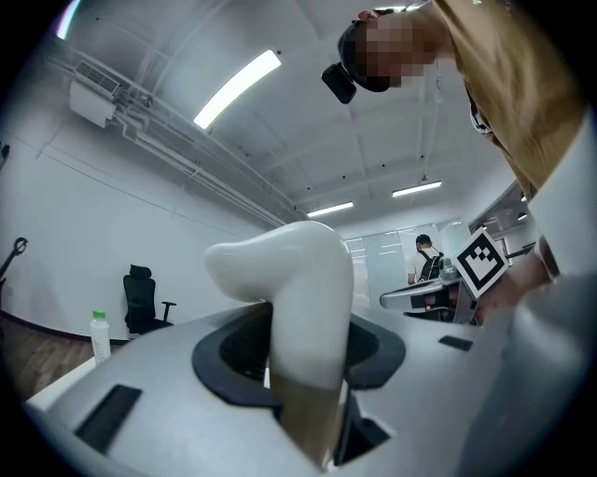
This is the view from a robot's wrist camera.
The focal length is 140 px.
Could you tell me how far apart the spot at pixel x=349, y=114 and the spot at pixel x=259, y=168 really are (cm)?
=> about 231.6 cm
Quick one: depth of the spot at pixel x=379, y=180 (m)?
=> about 3.355 m
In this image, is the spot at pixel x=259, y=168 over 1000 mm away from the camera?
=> yes
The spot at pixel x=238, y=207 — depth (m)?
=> about 3.331 m
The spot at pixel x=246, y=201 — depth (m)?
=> about 2.858 m
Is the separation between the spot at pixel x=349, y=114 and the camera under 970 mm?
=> no
